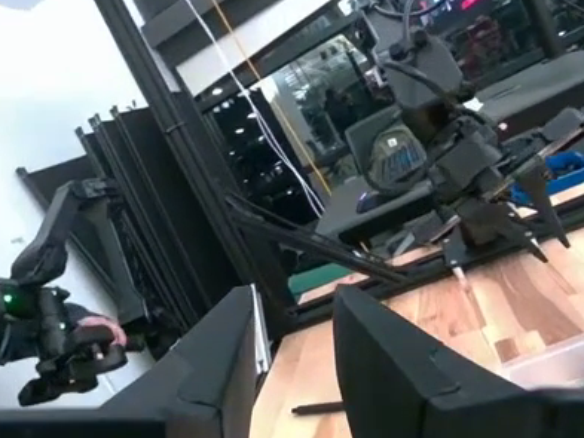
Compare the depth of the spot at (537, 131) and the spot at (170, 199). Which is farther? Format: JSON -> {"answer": "spot at (170, 199)"}
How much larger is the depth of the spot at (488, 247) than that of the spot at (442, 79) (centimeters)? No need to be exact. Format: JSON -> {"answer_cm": 29}
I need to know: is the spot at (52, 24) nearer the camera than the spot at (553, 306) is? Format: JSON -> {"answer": false}
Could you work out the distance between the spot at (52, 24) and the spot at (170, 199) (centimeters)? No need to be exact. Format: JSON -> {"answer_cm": 155}
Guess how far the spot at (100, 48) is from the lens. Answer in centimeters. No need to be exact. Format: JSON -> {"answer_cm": 335}
